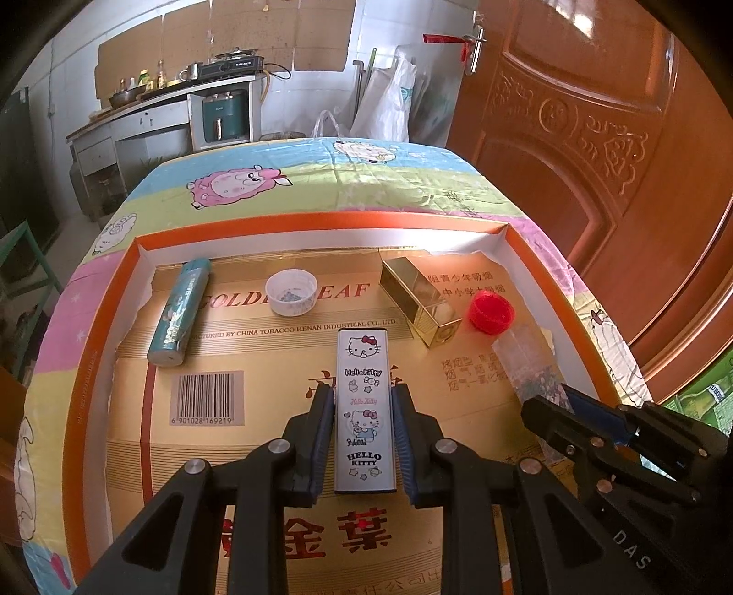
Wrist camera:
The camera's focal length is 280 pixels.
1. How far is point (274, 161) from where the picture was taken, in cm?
Approximately 31.8 cm.
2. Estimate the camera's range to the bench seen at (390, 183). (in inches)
Roughly 11.7 in.
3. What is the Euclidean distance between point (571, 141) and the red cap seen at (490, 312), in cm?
They're about 54.6 cm apart.
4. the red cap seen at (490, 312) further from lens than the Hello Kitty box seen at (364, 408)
Yep
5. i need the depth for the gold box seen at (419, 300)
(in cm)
The gold box seen at (419, 300) sits about 15.2 cm away.
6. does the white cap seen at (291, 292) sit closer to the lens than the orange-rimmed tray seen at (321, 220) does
Yep
